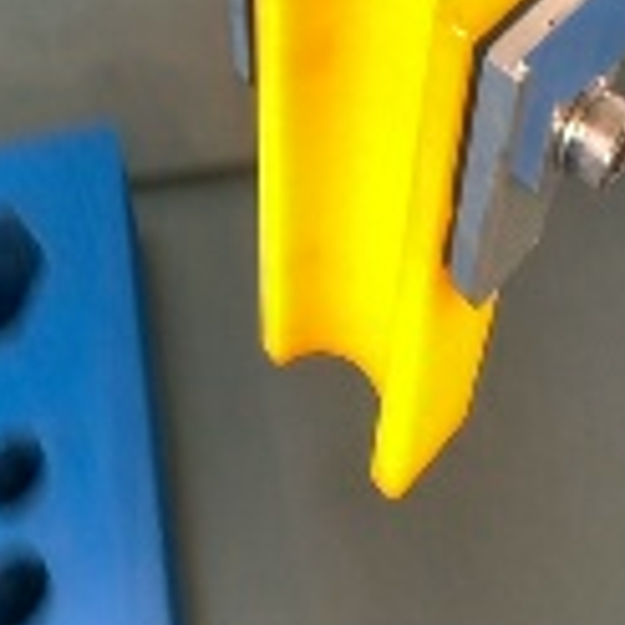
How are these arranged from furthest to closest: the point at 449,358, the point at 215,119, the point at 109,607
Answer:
1. the point at 215,119
2. the point at 109,607
3. the point at 449,358

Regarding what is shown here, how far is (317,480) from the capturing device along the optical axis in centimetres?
26.9

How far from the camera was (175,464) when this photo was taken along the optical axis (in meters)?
0.272

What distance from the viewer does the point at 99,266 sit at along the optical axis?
24.6cm

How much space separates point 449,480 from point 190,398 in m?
0.093

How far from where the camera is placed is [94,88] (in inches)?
12.18

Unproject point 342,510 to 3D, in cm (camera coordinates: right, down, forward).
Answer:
(1.0, 4.9, 26.4)

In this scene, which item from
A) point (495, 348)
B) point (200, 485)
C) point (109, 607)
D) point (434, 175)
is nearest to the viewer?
point (434, 175)

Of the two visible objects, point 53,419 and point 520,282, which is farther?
point 520,282

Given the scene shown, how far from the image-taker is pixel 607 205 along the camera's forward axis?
0.323m

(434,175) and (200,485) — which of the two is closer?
(434,175)

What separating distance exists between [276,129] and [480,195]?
51 millimetres

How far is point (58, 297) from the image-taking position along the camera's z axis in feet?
0.789

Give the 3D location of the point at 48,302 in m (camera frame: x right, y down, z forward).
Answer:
(-0.079, -0.002, 0.240)

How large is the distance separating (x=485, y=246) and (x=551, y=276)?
19.8 centimetres

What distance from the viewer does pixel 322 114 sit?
0.501 feet

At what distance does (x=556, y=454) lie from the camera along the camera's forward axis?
273 millimetres

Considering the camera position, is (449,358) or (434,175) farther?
(449,358)

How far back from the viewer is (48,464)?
216mm

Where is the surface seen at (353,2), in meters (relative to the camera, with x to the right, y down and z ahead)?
(0.007, -0.041, 0.139)

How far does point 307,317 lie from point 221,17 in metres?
0.154

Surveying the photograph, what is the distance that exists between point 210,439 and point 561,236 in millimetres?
151

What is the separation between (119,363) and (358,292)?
0.084 m
